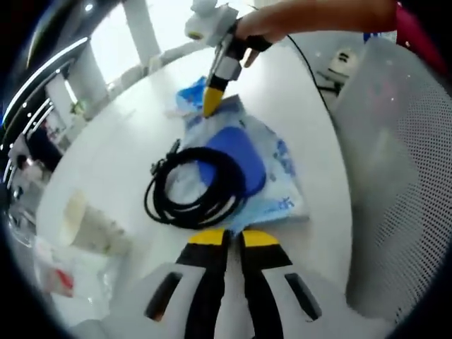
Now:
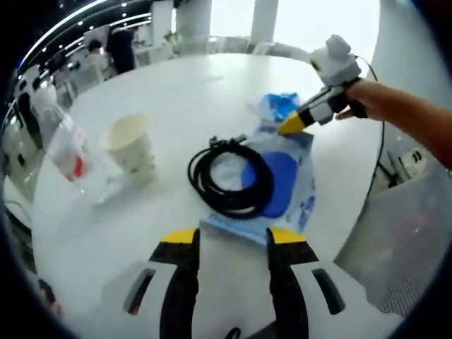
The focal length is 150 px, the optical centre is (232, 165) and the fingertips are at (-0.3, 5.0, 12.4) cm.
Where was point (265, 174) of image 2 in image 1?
[221, 159]
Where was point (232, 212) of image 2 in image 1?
[216, 217]
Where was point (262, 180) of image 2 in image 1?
[221, 166]
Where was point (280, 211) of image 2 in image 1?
[261, 179]
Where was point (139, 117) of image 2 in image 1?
[75, 195]
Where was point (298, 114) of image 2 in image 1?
[209, 86]
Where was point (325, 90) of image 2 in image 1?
[218, 48]
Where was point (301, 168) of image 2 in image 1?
[248, 128]
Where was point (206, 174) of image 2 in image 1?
[168, 202]
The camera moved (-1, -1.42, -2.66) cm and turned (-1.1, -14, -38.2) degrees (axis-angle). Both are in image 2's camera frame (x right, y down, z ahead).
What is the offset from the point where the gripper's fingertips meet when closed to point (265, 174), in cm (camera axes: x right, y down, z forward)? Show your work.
Match in image 1: (221, 159)
Lens distortion: small
Corrected for the turn = (221, 159) rotated by (1.1, 14, 38.2) degrees = (262, 163)
Parallax in y = 163 − 174 = -11 px
Pixels from centre = 163 − 165 = -2 px
Depth = (focal length × move down − pixels from centre × move ahead) ÷ parallax = (150 × (-1.42) − (-2) × (-2.66)) ÷ (-11) = (-213 − 5.32) ÷ (-11) = -218.32 ÷ (-11) = 19.8 cm
Right of the camera = (x − centre x) × depth ÷ focal length = (265 − 232) × 19.8 ÷ 150 = 4.4 cm
Down from the camera = (y − centre y) × depth ÷ focal length = (174 − 165) × 19.8 ÷ 150 = 1.2 cm
From the fingertips = (right, down, depth) − fingertips = (4.4, 1.2, 19.8) − (-0.3, 5.0, 12.4) = (4.7, -3.8, 7.4) cm
Between the fingers? no
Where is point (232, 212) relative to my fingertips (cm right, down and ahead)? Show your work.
Match in image 1: (216, 217)
Lens distortion: small
Corrected for the turn = (216, 217) rotated by (1.1, 14, 38.2) degrees = (223, 204)
Parallax in x = 223 − 232 = -9 px, too small to triangulate
Estimated depth ≈ 17.1 cm
Right of the camera ≈ 0.1 cm
Down from the camera ≈ 5.6 cm
From the fingertips = (right, down, depth) − fingertips = (0.1, 5.6, 17.1) − (-0.3, 5.0, 12.4) = (0.4, 0.6, 4.7) cm
Between the fingers? no
